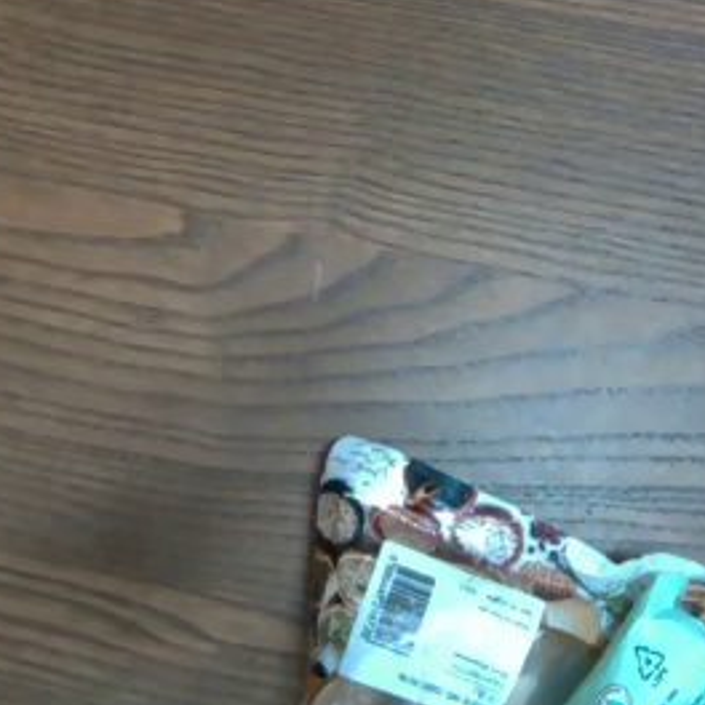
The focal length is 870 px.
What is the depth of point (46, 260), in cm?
28.6
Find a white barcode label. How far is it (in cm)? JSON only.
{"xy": [447, 626], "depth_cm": 24.0}
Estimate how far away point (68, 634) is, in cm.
27.8
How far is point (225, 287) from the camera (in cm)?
28.2
